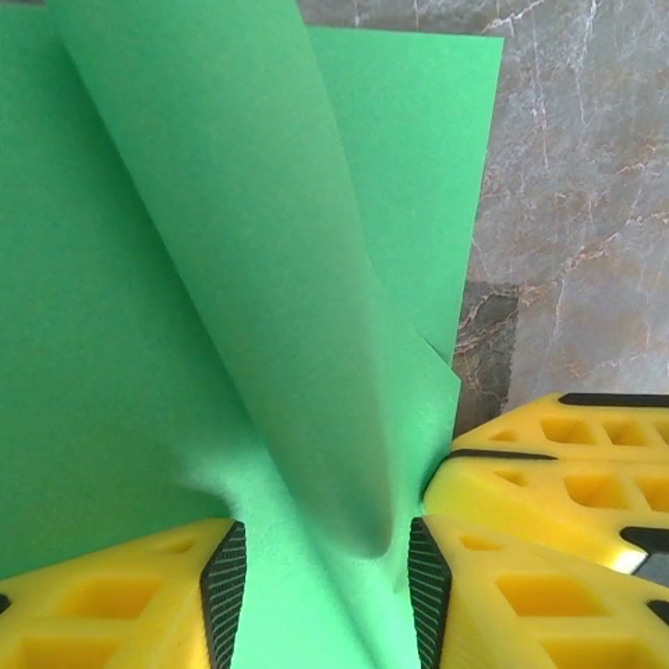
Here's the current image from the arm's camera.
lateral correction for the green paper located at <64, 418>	left
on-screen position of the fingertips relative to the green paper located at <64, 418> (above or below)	below
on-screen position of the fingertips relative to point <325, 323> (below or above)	below
